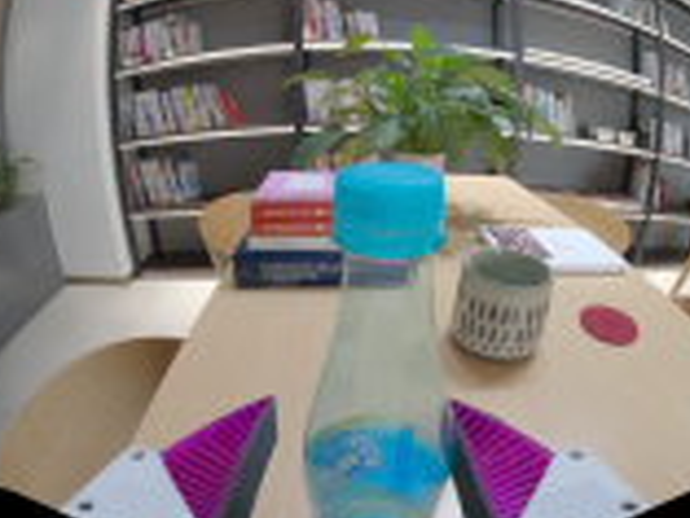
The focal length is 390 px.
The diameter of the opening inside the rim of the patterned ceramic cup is 8.7 cm.
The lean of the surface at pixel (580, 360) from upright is 90°.
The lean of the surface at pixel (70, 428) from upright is 30°.
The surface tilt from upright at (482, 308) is 2°.
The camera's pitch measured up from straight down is 65°.
